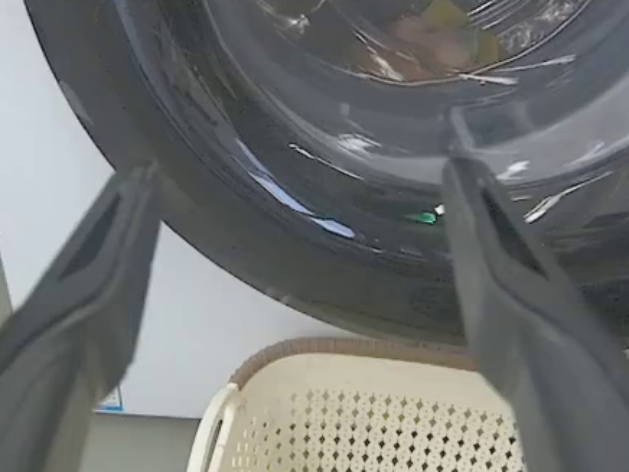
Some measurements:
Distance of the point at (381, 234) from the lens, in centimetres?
48.4 centimetres
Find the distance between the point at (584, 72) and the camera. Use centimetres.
45.3 centimetres
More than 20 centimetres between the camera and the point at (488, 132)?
yes
